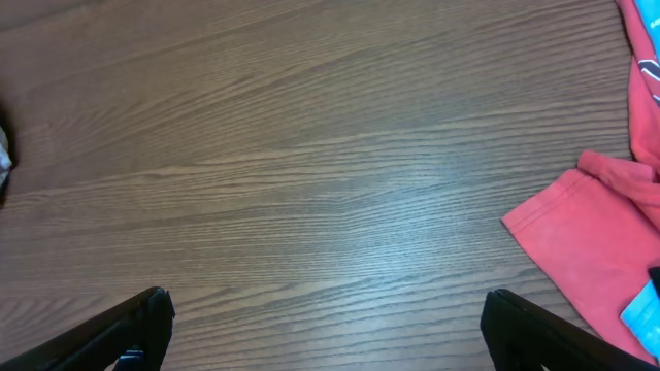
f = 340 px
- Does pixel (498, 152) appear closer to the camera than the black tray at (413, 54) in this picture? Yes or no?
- No black tray in view, so I can't say.
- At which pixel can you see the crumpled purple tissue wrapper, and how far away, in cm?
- This photo doesn't show any crumpled purple tissue wrapper.
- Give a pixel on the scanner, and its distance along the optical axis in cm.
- The camera can't see the scanner from here.
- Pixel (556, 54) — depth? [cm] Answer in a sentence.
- In this image, the depth of pixel (556, 54) is roughly 35.9 cm.
